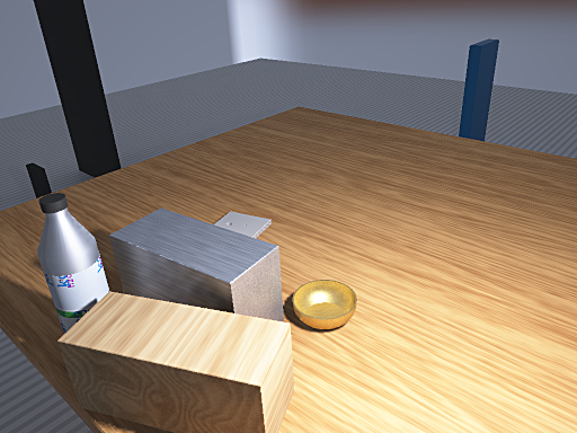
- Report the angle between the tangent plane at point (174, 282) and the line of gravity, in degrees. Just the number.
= 0
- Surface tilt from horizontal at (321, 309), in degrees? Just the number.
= 0
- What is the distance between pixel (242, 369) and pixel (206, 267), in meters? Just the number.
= 0.151
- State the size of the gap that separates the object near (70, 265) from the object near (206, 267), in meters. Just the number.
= 0.030
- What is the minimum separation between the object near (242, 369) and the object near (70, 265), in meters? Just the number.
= 0.029
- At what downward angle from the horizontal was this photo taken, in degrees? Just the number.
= 28
